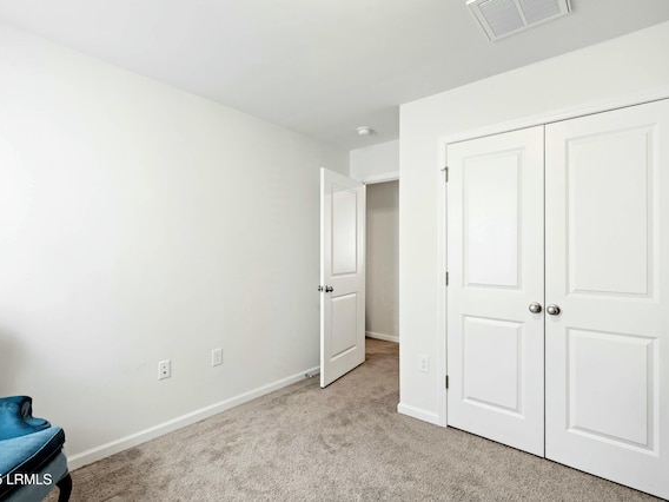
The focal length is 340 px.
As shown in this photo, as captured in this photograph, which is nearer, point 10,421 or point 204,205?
point 10,421

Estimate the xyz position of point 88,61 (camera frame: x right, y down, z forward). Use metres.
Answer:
(-1.47, -1.13, 2.05)

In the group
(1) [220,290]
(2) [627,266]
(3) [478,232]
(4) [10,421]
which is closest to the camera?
(4) [10,421]

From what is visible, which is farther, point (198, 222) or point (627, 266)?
point (198, 222)

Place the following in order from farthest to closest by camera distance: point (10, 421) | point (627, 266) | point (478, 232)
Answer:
point (478, 232), point (627, 266), point (10, 421)

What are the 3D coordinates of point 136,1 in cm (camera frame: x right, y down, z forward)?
(-93, -117, 161)

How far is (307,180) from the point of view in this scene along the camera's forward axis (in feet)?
11.4

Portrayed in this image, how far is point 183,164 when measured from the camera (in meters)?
2.49

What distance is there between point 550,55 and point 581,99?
1.07 feet

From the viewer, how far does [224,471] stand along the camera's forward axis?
1.93m

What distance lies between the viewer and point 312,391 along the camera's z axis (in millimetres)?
3052

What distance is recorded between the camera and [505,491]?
1747 mm

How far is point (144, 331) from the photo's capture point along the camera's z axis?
7.51 ft

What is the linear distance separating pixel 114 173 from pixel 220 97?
3.16ft

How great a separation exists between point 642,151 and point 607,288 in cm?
74

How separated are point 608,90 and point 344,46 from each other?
4.89 ft

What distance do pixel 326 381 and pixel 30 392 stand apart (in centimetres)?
209

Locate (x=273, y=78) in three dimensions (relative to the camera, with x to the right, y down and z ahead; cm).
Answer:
(-41, -117, 230)

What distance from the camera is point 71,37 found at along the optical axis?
6.16ft

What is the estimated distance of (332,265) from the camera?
3.25 m

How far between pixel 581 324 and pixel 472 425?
98 cm

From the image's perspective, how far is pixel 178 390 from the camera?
2.46m
